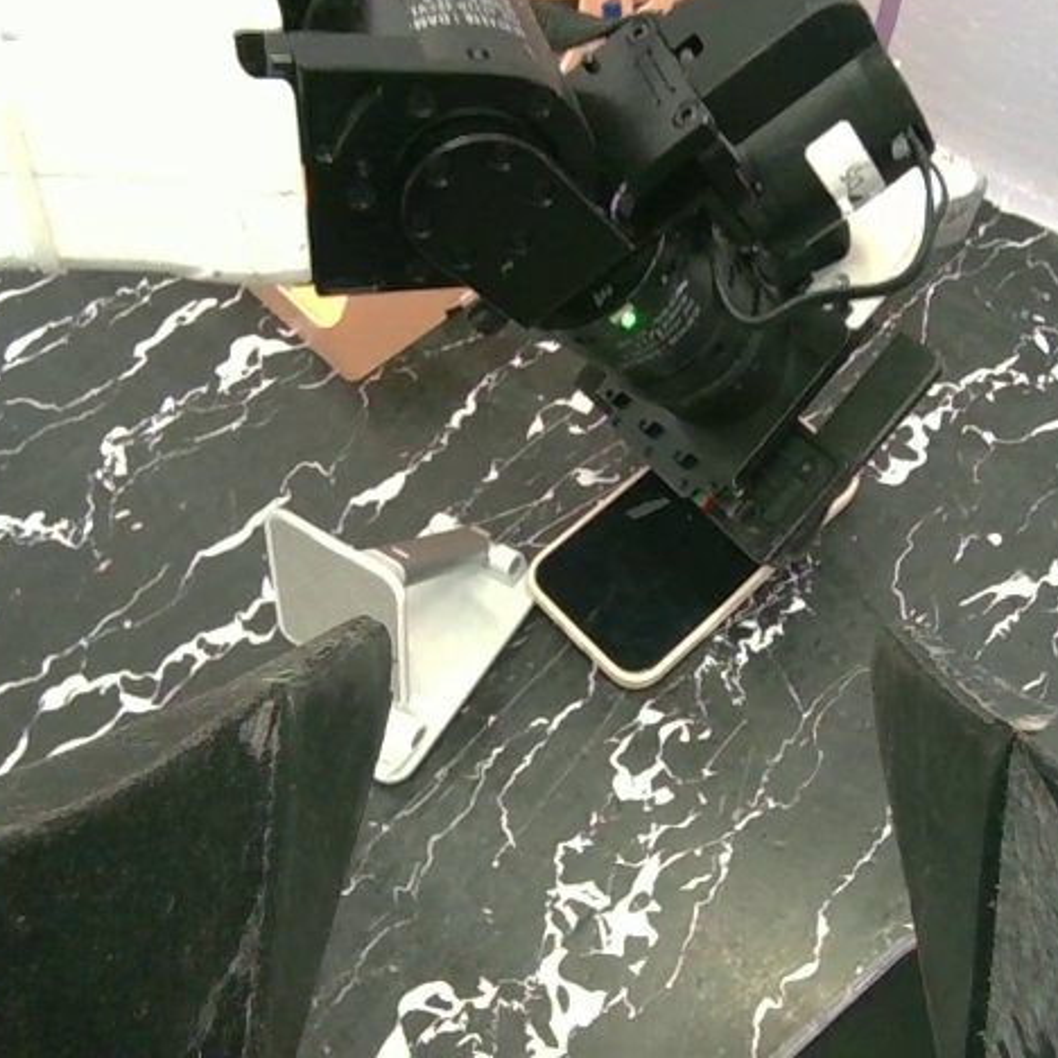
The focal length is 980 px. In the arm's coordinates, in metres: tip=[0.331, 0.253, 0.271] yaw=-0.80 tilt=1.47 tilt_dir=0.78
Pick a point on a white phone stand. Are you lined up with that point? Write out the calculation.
White phone stand: at (333, 582)
Going straight down, the gripper lands at: (691, 962)
Offset right in the picture ≈ -0.123 m
Offset up in the picture ≈ 0.112 m
Picture right, in the arm's axes = (cos(yaw), sin(yaw)) = (cos(-0.80), sin(-0.80)) = (0.697, -0.717)
Picture up, in the arm's axes = (-sin(yaw), cos(yaw)) = (0.717, 0.697)
Move = offset right × picture right + offset up × picture up = -0.123 × (0.697, -0.717) + 0.112 × (0.717, 0.697) = (-0.005, 0.166) m
Target = tip + move = (0.331, 0.253) + (-0.005, 0.166) = (0.326, 0.419) m
Length of the move = √((-0.005)² + 0.166²) = 0.166 m
Lined up (within 0.02 m)? 0.166 ≥ 0.02, so no
